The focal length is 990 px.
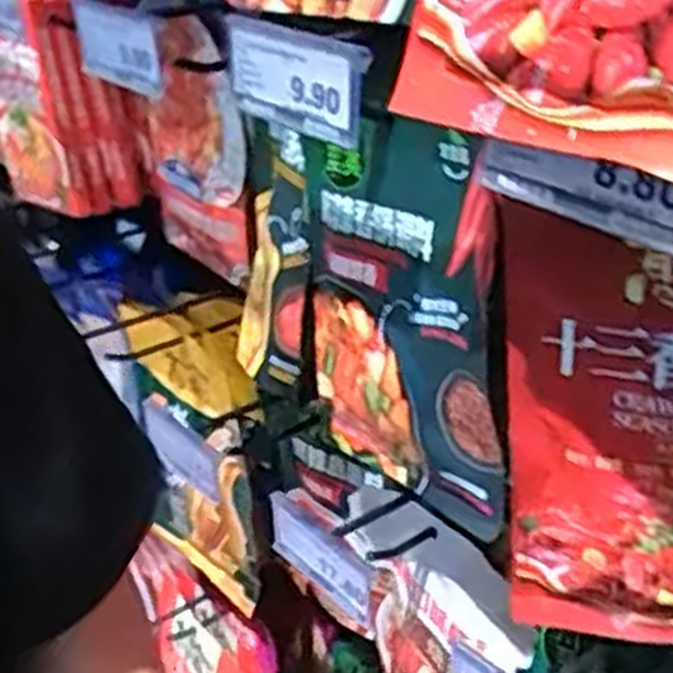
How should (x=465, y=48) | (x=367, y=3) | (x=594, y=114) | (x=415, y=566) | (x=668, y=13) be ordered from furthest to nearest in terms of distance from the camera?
1. (x=415, y=566)
2. (x=367, y=3)
3. (x=465, y=48)
4. (x=594, y=114)
5. (x=668, y=13)

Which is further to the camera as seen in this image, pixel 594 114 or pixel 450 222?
pixel 450 222

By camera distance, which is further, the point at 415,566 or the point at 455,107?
the point at 415,566

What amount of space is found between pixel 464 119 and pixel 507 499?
232 mm

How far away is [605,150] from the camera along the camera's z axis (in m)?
0.33

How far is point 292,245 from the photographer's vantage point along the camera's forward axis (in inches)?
27.27

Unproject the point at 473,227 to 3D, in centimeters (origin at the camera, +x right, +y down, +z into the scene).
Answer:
(6.5, -5.2, 47.9)

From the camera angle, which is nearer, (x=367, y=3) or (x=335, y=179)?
(x=367, y=3)

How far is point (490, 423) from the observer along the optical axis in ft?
1.70

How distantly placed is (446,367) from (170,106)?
412mm

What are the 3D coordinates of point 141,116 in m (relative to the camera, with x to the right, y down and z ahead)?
(-0.175, -0.197, 0.891)

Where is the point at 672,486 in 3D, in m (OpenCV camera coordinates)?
(0.158, 0.071, 0.470)

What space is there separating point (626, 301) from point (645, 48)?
6.27 inches

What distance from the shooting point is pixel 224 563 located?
3.313ft

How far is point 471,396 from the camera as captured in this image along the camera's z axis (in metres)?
0.52

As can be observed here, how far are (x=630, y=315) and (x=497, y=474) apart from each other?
124 millimetres

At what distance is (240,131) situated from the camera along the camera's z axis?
30.37 inches

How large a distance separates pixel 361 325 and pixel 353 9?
0.585 feet

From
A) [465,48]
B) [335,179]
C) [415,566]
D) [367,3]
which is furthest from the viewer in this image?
[415,566]

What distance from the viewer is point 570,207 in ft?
1.18

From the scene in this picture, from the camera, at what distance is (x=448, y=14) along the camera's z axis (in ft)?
1.23

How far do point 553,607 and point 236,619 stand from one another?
606 millimetres

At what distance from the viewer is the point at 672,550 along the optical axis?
480 millimetres
